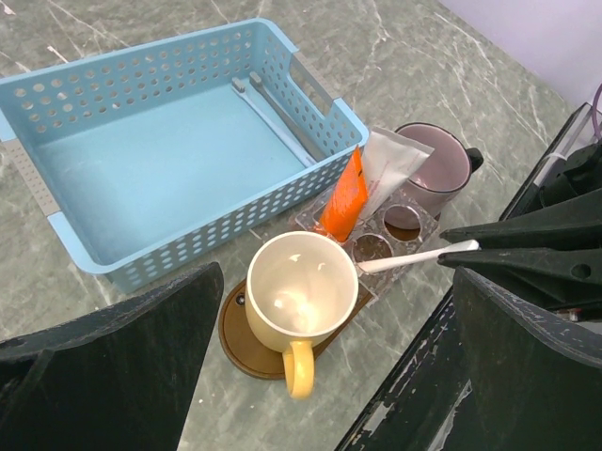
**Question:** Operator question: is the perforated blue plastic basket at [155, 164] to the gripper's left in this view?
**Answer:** yes

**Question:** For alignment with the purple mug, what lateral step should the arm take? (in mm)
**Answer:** 117 millimetres right, approximately.

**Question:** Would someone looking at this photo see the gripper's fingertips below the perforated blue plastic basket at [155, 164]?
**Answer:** Yes.

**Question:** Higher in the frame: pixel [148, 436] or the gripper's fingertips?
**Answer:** The gripper's fingertips are higher in the frame.

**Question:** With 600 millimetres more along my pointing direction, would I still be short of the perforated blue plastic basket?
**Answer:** no

